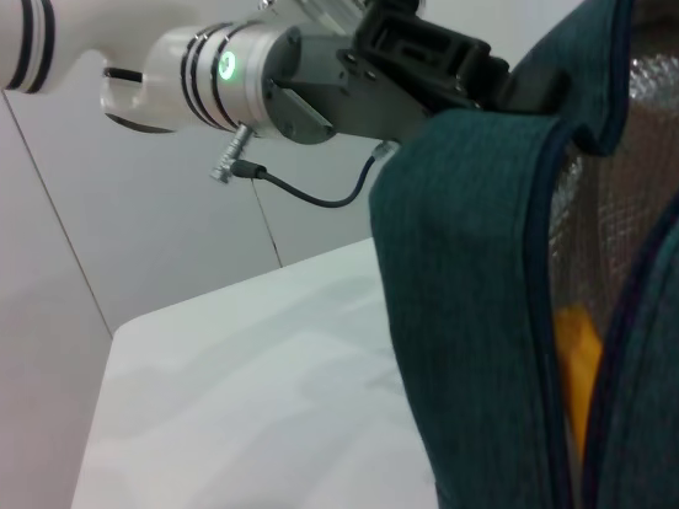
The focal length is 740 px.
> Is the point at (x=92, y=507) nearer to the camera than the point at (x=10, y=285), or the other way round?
The closer one is the point at (x=92, y=507).
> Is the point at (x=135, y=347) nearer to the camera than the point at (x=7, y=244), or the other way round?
The closer one is the point at (x=135, y=347).
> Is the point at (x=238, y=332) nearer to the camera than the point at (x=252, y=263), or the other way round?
The closer one is the point at (x=238, y=332).
